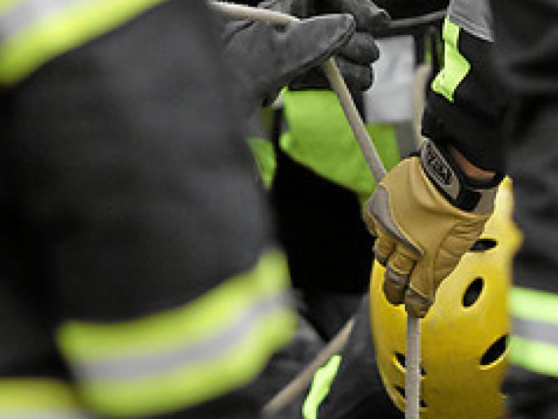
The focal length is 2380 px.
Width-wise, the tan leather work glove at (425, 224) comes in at 0.11 meters.
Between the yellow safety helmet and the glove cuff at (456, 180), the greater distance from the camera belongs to the yellow safety helmet.
